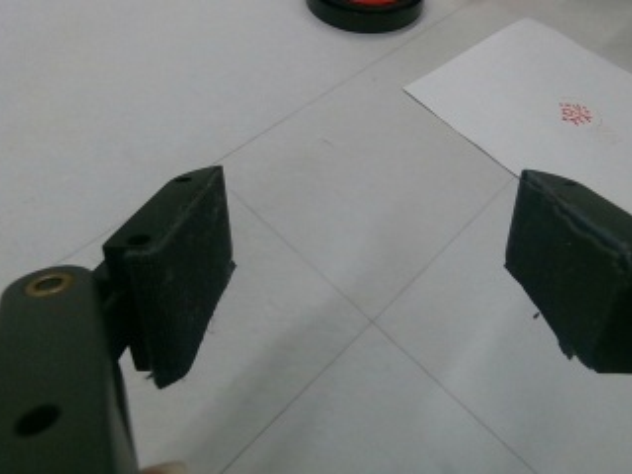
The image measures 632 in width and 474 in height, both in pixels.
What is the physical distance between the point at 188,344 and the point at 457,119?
156 mm

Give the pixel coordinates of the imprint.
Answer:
(577,111)

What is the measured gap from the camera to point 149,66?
0.207 m

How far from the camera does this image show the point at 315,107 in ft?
0.636

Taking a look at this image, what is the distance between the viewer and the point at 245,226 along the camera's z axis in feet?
0.521

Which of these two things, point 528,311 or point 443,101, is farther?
point 443,101

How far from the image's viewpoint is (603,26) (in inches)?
9.23

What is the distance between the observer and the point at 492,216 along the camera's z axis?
163 mm

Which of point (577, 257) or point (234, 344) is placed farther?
point (234, 344)

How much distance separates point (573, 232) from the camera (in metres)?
0.081

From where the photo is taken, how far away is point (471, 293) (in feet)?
0.477

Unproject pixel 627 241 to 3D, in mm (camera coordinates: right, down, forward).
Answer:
(54, 1, 70)

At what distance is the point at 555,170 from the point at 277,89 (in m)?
0.129

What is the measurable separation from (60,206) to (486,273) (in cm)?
15.7

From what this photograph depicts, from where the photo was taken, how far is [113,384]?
0.060 metres

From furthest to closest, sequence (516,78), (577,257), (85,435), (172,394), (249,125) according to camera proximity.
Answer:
(516,78) > (249,125) > (172,394) > (577,257) > (85,435)

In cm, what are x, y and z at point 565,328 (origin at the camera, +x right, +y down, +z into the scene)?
(5.1, 1.9, 8.5)

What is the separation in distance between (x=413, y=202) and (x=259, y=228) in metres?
0.060
